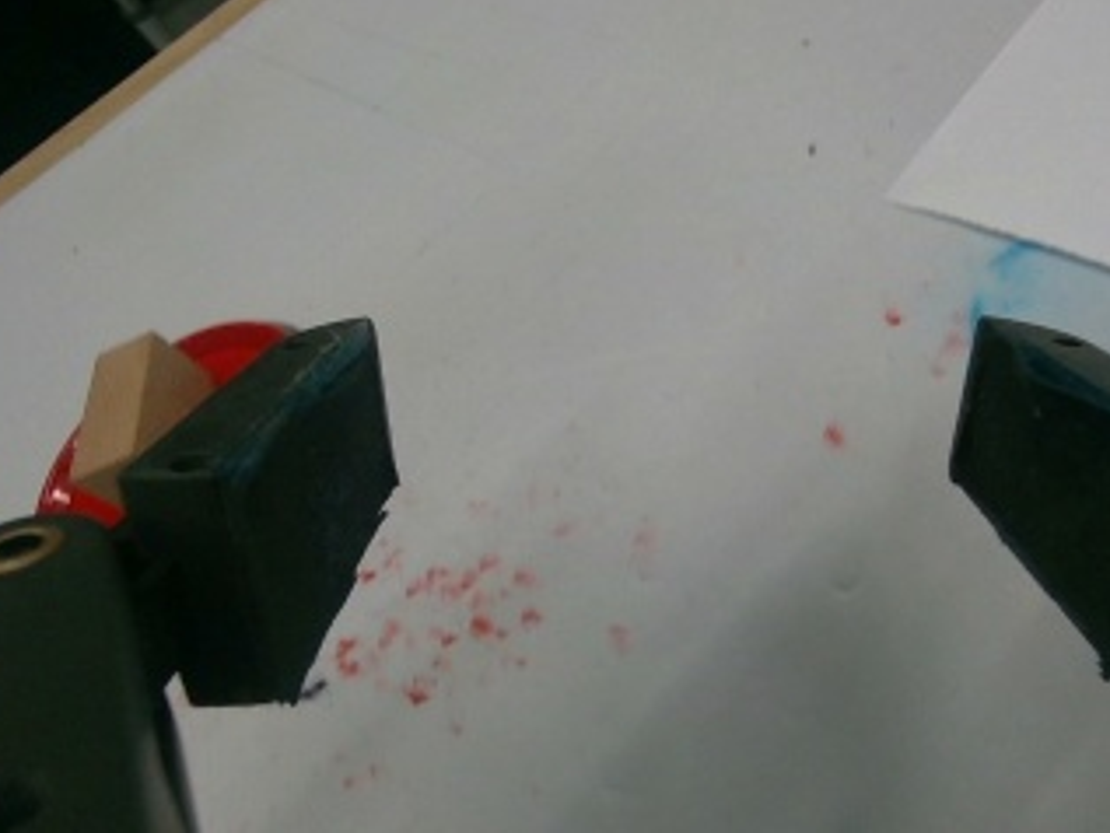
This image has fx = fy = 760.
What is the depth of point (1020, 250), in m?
0.152
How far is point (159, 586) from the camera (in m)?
0.068
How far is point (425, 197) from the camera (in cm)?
22.8
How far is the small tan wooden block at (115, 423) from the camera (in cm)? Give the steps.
True size ≈ 3.3 cm
Edges: (71, 477), (173, 352)
Apparent size = sqrt((173 - 71)^2 + (477 - 352)^2) = 161 px
Depth = focal length * true size / apparent size = 760 * 3.3 / 161 = 15.6 cm
